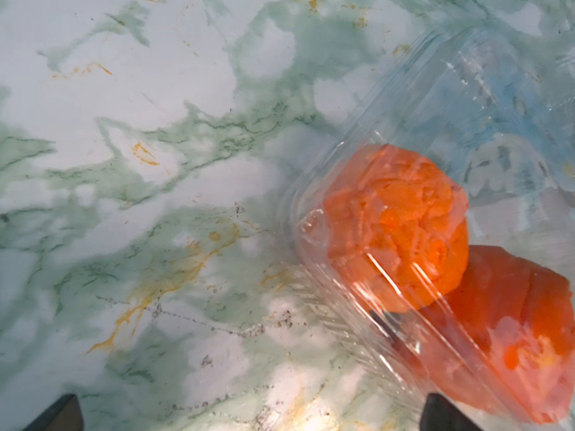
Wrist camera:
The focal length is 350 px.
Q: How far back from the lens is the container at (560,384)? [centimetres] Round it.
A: 14
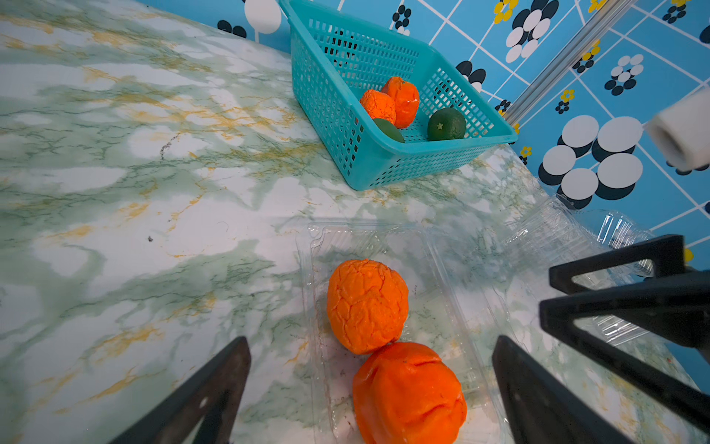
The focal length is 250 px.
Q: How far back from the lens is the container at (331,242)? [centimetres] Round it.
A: 27
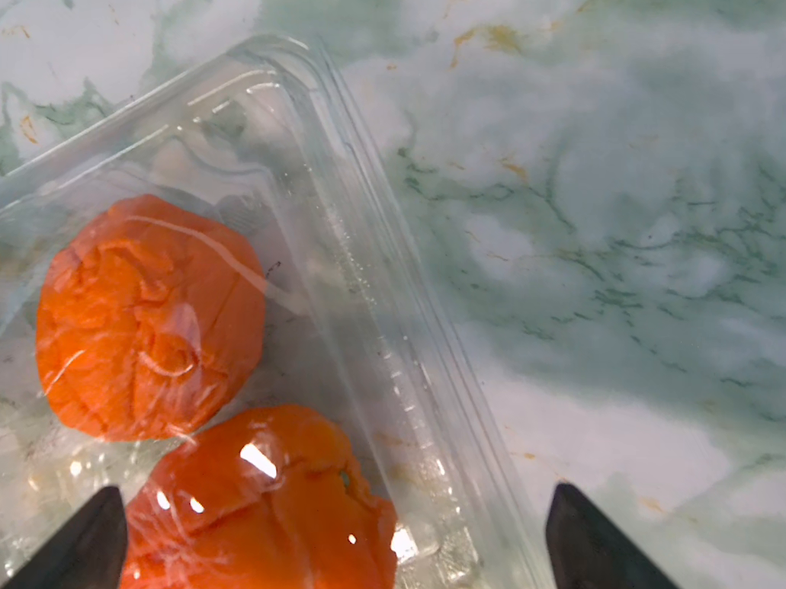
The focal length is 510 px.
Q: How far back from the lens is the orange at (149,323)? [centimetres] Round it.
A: 14
